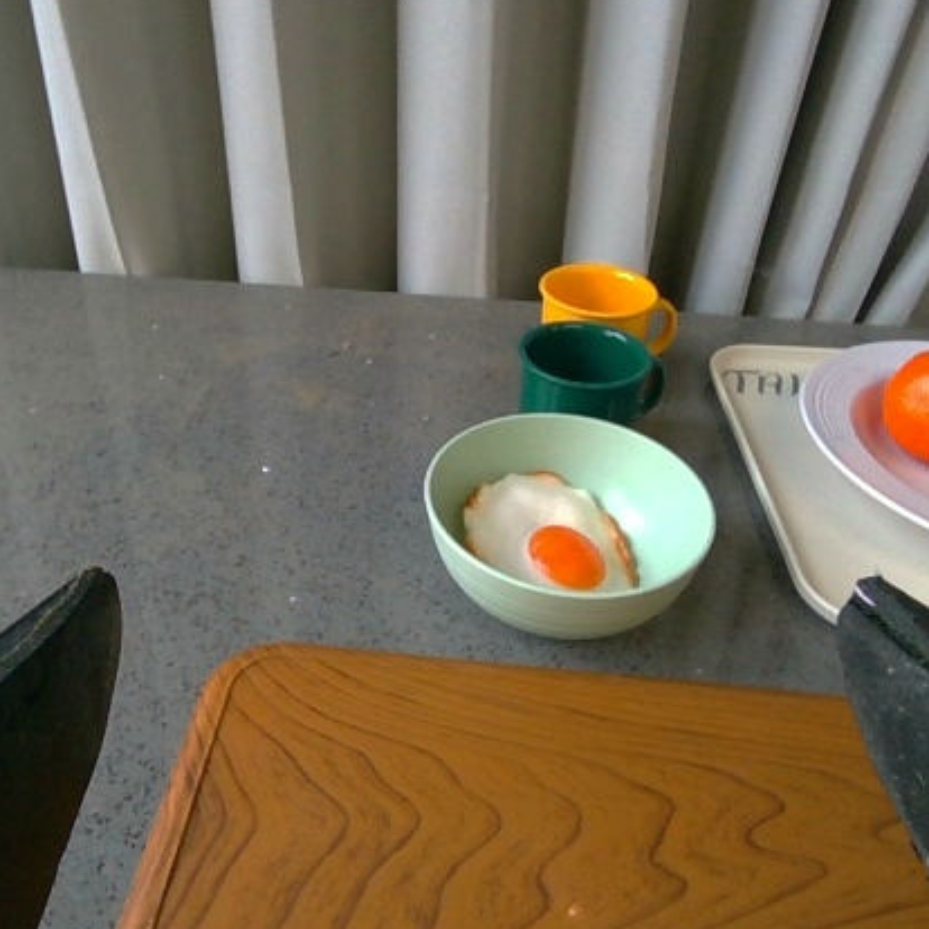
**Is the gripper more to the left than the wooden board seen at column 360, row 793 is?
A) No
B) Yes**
A

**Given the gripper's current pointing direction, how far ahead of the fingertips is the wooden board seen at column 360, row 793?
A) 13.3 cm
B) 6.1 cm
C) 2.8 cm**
A

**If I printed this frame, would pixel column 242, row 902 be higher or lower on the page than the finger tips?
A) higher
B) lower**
B

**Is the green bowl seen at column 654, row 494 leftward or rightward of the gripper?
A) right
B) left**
A

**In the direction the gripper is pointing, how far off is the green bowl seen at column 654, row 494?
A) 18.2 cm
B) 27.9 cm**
B

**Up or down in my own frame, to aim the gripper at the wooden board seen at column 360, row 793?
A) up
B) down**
B

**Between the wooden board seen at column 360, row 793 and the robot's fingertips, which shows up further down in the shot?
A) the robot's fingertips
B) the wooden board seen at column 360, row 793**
B

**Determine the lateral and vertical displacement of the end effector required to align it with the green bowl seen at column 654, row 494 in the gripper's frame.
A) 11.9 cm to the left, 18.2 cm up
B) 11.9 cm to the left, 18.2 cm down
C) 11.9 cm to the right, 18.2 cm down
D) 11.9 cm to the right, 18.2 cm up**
C

